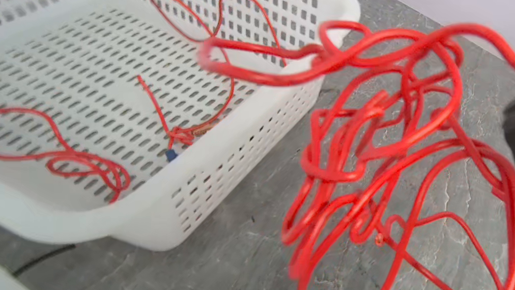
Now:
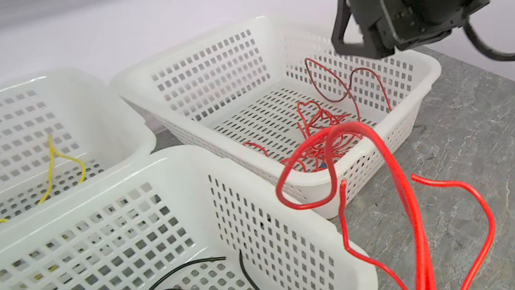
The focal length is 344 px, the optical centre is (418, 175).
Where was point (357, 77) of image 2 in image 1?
[232, 6]
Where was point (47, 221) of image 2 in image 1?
out of view
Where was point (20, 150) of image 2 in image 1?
out of view
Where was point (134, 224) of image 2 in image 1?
out of view
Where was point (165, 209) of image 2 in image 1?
out of view
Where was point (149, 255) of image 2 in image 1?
out of view
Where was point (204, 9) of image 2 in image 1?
out of view
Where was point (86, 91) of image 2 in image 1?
out of view
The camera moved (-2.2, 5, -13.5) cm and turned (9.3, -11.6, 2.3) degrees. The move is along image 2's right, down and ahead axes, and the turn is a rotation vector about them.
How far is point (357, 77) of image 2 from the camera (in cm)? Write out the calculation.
Same point in image 1: (232, 6)
Lens distortion: small, but non-square pixels can throw off triangulation
Depth ≈ 52.9 cm
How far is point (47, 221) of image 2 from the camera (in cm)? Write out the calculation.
Same point in image 1: out of view, so can't triangulate
Depth ≈ 27.1 cm
